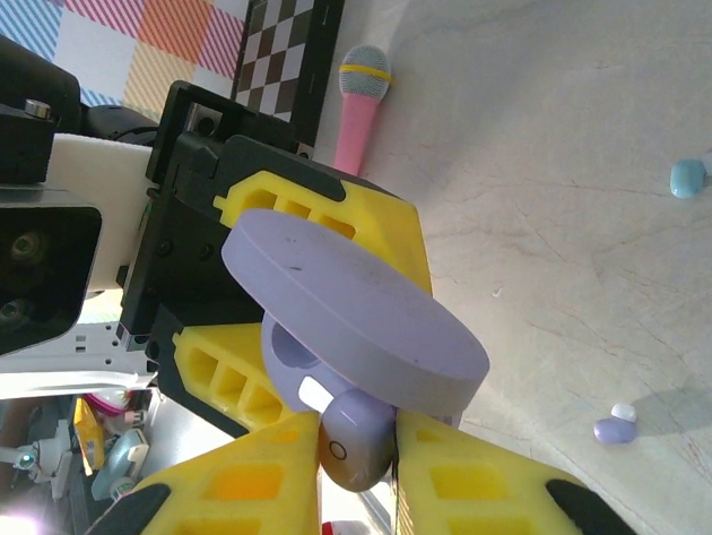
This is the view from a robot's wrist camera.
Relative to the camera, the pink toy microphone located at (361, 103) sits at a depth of 43 centimeters.
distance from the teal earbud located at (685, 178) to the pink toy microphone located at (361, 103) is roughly 28 centimeters
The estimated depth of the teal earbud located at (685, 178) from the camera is 25 centimeters.
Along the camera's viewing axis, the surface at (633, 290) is 27 centimeters out.
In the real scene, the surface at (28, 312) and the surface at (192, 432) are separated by 66 centimeters, point to point.
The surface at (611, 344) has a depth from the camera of 27 centimeters.
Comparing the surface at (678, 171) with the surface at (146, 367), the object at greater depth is the surface at (146, 367).
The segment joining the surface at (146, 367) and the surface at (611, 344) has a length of 40 centimeters.
